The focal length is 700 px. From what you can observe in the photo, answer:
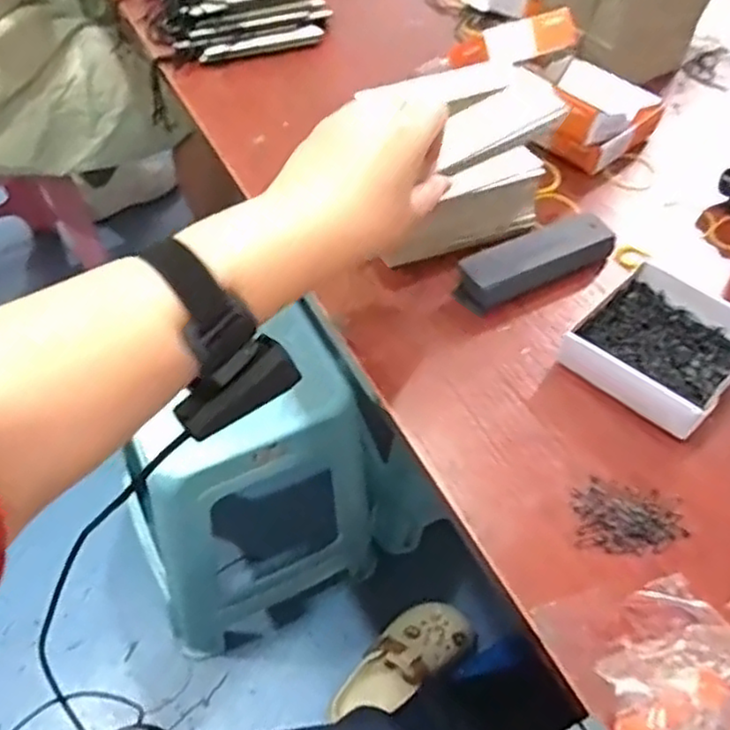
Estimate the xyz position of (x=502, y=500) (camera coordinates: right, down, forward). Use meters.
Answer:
(0.083, 0.083, 0.429)

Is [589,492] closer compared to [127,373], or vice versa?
[127,373]

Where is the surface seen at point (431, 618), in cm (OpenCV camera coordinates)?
(10.2, 39.2, 108.4)

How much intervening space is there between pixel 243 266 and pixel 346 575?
35.38 inches

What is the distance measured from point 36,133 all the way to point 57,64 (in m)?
0.10

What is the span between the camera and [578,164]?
64.5 centimetres

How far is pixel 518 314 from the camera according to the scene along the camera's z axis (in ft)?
1.70

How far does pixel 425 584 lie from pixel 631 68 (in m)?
0.85

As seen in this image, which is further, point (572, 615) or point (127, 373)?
point (572, 615)

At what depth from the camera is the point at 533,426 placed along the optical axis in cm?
46.5

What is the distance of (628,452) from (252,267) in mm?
272

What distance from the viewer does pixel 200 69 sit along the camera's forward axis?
72.0 cm

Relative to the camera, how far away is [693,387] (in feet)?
1.54

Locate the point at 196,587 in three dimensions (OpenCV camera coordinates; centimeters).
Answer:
(-21.6, 28.6, 88.8)

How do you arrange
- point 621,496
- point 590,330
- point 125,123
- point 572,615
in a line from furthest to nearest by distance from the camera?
1. point 125,123
2. point 590,330
3. point 621,496
4. point 572,615

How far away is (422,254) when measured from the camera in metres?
0.55

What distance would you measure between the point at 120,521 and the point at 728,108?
3.398 ft

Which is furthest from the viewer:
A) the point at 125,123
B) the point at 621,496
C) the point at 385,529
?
the point at 385,529

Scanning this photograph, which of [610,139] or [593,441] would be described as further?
[610,139]

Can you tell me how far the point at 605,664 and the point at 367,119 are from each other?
0.32 meters

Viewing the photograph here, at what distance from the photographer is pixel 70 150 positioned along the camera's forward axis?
1045mm

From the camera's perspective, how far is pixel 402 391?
46.6 centimetres

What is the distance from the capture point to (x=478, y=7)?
2.700 ft
